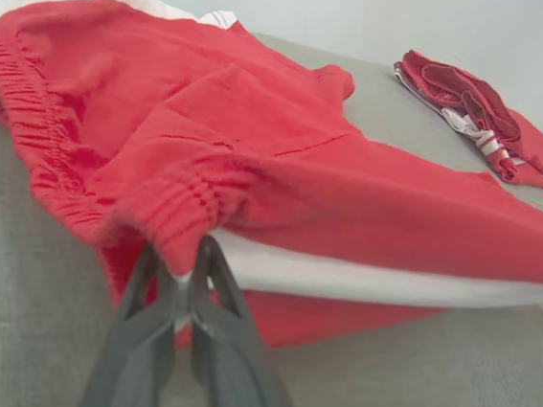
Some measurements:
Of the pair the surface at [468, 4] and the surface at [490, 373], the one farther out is the surface at [468, 4].
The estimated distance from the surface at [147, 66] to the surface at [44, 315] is 0.13 metres.
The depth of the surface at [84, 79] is 0.19 metres.
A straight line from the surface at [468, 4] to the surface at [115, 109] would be 0.85 metres long.
